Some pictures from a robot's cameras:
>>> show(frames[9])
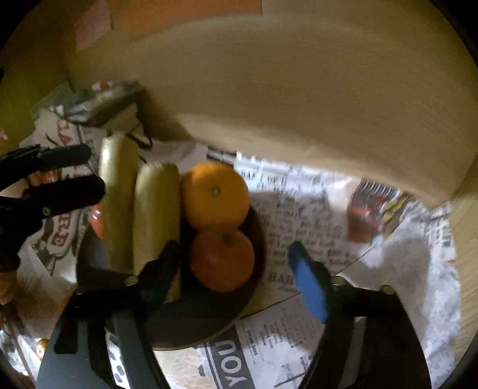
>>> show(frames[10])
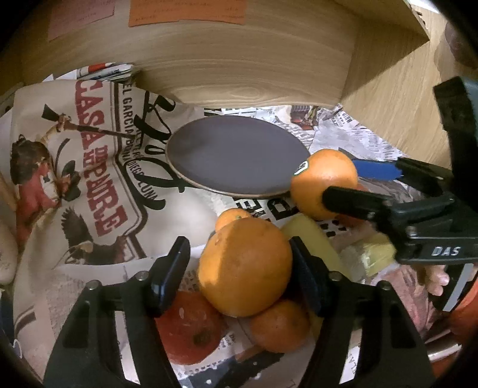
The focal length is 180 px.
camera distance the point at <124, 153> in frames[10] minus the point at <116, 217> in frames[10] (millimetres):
63
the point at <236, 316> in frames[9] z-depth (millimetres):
111
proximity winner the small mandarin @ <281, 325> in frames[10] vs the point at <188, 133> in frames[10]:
small mandarin @ <281, 325> in frames[10]
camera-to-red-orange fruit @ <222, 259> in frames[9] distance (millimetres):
115
